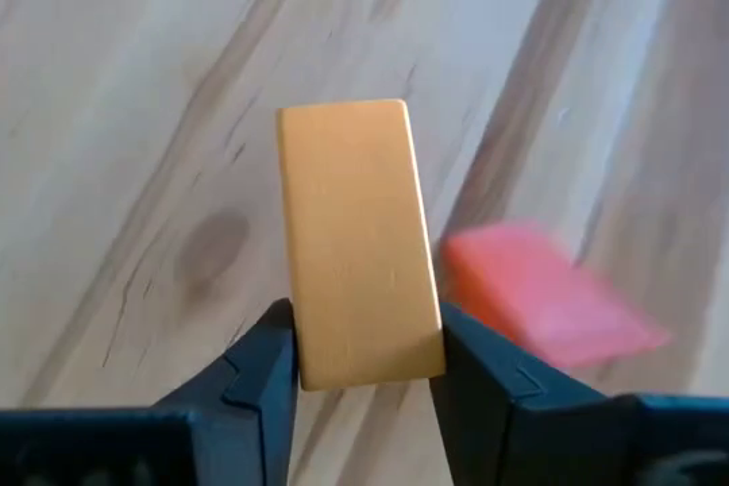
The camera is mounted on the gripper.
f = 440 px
Input: Quick check: width of the orange block located at 358,243? [centimeters] Round it.
Output: 3
Input: Roughly how long would you say the orange block located at 358,243 is? [centimeters] Round it.
Output: 6
Input: How far away does the orange block located at 358,243 sit from the point where this was shot? [centimeters] Round it.
Output: 9
